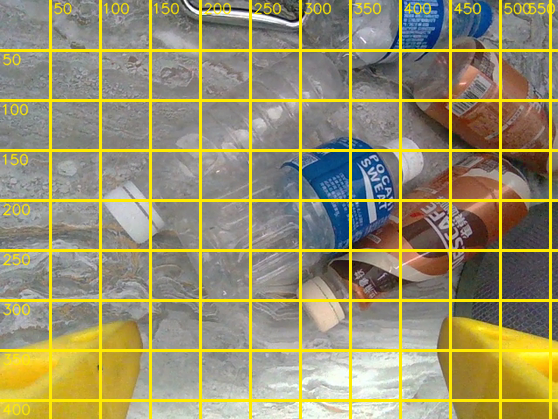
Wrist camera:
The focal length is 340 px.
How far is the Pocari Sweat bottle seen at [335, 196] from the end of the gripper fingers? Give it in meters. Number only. 0.106
